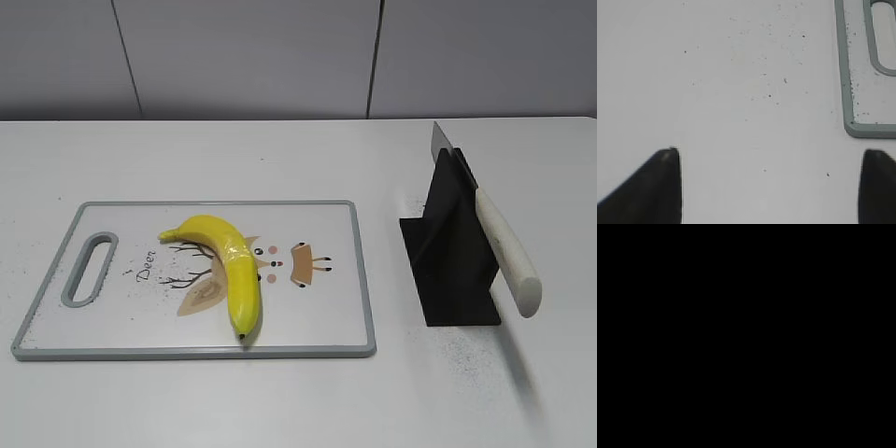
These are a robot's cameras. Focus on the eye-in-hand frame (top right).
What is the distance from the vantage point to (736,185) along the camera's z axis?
356mm

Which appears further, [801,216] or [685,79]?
[685,79]

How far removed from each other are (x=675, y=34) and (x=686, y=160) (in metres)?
0.144

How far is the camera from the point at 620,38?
0.455 m

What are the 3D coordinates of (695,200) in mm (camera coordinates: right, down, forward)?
(-39, 68, 354)

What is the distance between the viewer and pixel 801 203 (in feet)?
1.128

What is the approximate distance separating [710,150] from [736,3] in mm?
174

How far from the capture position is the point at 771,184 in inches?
13.94

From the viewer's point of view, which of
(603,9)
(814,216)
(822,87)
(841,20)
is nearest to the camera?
(814,216)

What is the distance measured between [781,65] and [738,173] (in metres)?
0.115

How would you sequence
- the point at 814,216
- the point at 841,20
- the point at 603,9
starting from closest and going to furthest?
the point at 814,216
the point at 841,20
the point at 603,9

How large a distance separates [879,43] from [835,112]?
88mm

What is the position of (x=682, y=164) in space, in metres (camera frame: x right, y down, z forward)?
(-0.052, 0.043, 0.372)

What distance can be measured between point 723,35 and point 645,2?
104 millimetres

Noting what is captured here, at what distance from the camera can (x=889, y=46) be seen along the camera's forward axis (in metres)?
0.410

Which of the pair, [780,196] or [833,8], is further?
[833,8]

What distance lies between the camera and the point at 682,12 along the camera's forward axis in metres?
0.466

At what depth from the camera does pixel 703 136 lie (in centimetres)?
38.3

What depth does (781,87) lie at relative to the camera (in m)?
0.402

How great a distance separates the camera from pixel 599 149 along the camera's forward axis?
15.24 inches

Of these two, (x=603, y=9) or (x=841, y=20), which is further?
(x=603, y=9)

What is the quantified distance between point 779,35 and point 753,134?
114 mm

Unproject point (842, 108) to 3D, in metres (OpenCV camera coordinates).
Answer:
(0.084, -0.003, 0.380)
